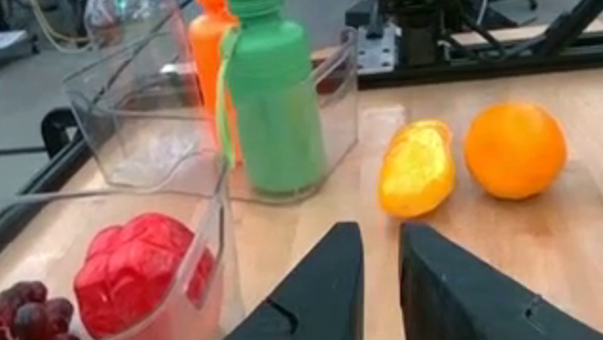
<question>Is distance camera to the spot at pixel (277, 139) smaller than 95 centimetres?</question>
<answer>yes</answer>
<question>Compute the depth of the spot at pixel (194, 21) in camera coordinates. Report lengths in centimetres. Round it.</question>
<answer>56 centimetres</answer>
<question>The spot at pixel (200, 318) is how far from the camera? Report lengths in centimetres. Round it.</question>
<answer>31 centimetres</answer>
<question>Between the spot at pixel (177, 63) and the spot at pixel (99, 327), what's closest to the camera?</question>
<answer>the spot at pixel (99, 327)</answer>
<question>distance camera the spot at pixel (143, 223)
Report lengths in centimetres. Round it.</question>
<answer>36 centimetres</answer>
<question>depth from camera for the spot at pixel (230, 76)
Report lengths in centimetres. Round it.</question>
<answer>48 centimetres</answer>
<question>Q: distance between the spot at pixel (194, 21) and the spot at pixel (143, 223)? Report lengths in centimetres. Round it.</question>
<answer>25 centimetres</answer>
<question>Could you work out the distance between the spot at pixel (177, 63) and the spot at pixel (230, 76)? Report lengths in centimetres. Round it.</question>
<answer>9 centimetres</answer>
